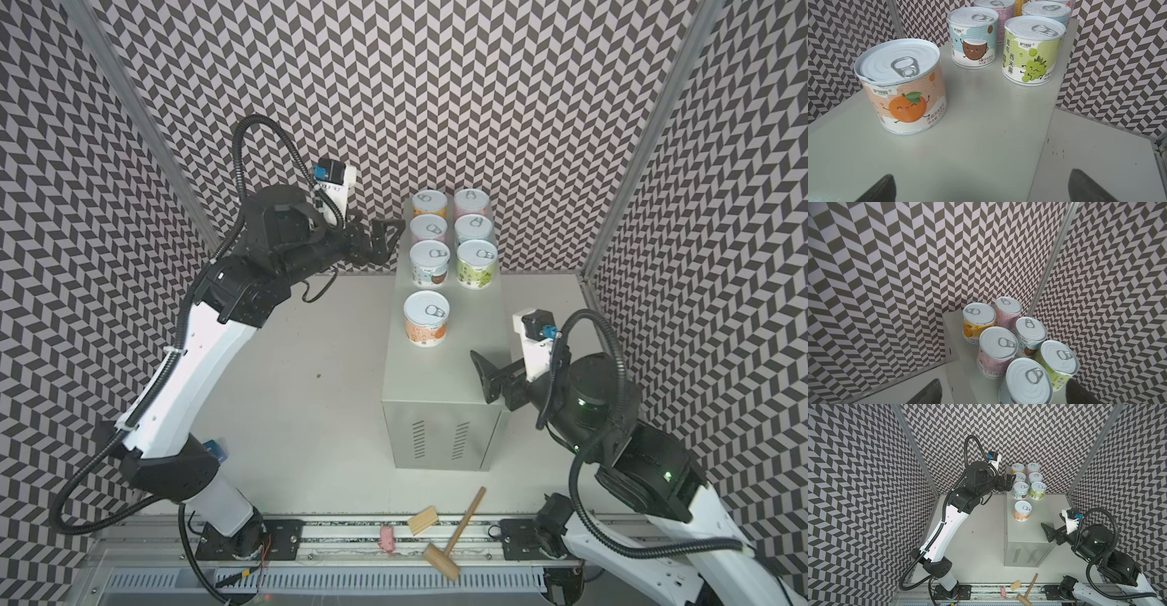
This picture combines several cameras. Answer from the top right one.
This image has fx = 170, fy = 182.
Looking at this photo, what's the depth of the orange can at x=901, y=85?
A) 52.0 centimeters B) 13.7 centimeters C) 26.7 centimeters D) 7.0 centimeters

B

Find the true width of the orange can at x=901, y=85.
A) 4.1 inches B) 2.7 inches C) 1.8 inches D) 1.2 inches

B

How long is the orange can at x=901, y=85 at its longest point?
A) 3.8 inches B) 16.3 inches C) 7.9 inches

A

